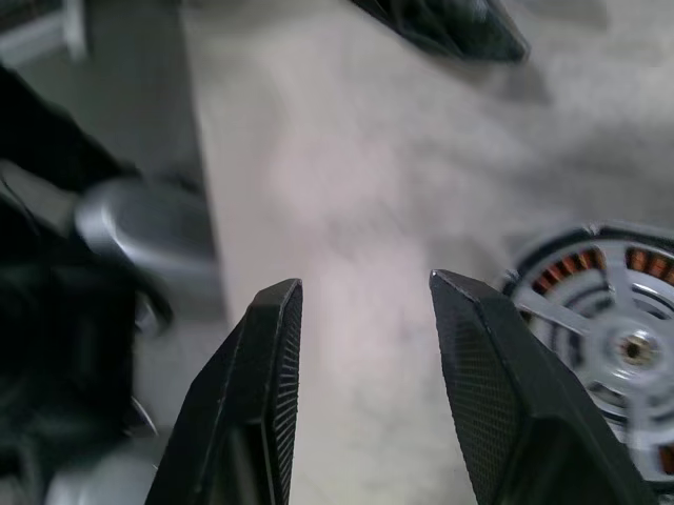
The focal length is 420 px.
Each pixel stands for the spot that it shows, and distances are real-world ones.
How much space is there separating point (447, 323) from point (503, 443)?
31mm

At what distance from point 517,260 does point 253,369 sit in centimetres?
13.6

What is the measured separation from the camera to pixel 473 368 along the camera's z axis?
7.5 cm

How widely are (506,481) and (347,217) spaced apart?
0.481 ft

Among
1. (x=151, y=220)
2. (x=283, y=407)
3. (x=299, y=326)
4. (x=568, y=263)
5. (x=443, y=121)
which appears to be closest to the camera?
(x=283, y=407)

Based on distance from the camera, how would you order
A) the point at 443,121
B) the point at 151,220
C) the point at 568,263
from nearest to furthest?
1. the point at 568,263
2. the point at 443,121
3. the point at 151,220

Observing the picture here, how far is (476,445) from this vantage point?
7.3cm

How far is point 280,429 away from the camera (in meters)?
0.064

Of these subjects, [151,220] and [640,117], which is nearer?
[640,117]

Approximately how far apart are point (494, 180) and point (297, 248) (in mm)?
95

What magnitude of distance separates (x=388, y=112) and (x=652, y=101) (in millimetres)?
116

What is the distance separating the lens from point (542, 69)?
19.8 cm

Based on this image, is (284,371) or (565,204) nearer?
(284,371)

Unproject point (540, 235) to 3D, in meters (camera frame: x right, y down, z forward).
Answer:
(0.086, -0.007, 0.171)

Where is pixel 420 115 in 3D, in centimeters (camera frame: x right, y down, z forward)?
(4.4, -6.8, 20.7)

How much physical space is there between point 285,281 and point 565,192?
140 millimetres

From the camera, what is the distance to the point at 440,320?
96 mm

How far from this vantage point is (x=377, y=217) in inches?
7.70

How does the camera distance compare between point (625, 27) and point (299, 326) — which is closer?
point (299, 326)

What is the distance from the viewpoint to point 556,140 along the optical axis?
18.5 cm

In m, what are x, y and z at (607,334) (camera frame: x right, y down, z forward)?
(0.097, 0.029, 0.146)

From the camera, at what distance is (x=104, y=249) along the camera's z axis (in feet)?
1.317

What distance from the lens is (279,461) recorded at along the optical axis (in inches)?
2.53
